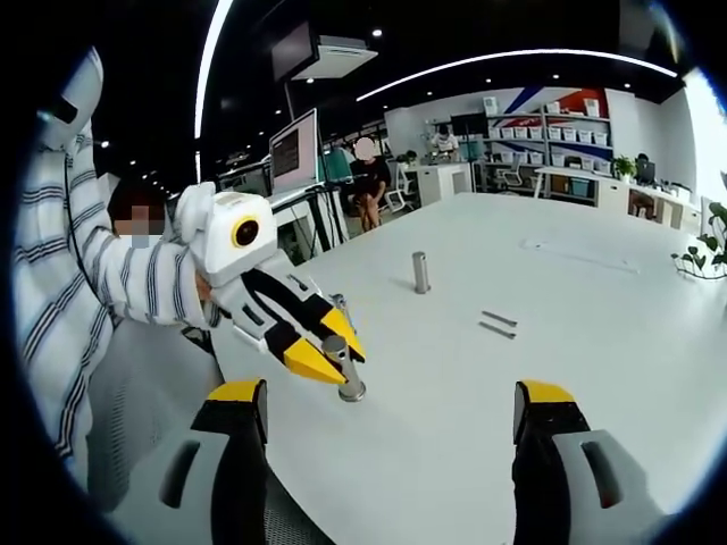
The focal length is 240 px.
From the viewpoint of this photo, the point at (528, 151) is 368 centimetres away.
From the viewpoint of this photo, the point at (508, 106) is 353 centimetres away.
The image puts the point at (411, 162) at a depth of 411 centimetres.
